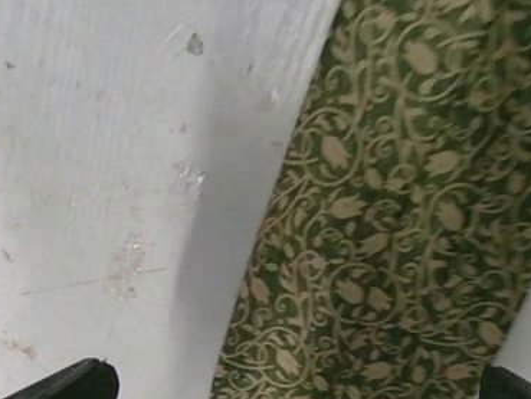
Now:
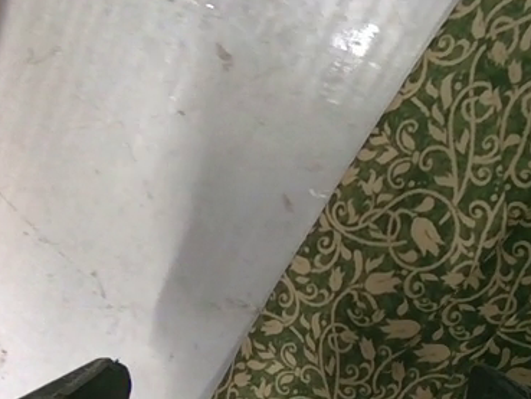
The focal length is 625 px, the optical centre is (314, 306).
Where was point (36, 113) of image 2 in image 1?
out of view
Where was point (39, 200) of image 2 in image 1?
out of view
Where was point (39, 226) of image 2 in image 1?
out of view
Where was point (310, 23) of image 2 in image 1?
out of view
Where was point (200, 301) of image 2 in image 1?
out of view
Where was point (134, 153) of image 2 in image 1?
out of view
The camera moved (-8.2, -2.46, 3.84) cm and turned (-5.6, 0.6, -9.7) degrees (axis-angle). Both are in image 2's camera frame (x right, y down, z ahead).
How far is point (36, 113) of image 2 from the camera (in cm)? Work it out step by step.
Same point in image 1: out of view, so can't triangulate
Depth ≈ 14.7 cm
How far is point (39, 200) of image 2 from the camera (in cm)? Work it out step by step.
Same point in image 1: out of view, so can't triangulate
Depth ≈ 15.8 cm
